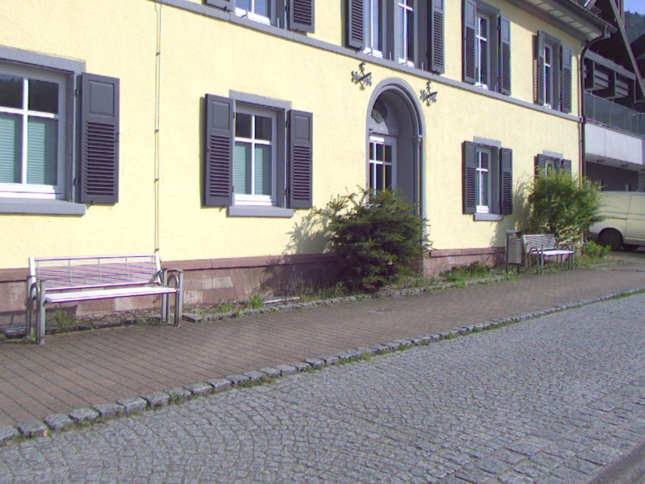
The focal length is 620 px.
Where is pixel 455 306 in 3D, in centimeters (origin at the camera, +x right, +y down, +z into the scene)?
(185, 87, 924)

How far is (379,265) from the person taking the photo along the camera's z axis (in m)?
10.1

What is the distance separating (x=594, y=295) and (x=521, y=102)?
6848 mm

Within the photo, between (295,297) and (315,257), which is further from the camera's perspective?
(315,257)

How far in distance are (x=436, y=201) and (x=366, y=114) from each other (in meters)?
2.81

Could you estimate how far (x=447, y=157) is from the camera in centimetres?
1383

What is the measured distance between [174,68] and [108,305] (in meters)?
3.25

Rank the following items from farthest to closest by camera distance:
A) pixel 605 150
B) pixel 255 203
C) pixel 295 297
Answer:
1. pixel 605 150
2. pixel 255 203
3. pixel 295 297

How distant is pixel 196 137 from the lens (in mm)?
8718

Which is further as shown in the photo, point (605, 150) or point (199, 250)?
point (605, 150)

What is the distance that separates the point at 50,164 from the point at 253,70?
355cm

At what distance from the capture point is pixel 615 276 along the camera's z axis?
13.7m

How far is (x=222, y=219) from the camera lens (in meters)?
9.14

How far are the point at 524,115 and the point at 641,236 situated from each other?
783cm

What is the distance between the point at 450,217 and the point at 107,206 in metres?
8.31

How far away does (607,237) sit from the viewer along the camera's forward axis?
73.4 ft

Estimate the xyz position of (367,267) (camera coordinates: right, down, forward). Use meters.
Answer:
(0.70, 0.39, 10.22)

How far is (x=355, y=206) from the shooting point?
10.6 meters

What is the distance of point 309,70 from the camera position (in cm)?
1044

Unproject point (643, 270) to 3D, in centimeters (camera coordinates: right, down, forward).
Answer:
(714, 60, 1519)

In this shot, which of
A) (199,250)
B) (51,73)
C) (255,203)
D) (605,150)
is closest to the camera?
(51,73)

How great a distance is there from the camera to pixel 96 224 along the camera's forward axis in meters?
7.56

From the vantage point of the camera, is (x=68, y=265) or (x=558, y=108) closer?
(x=68, y=265)
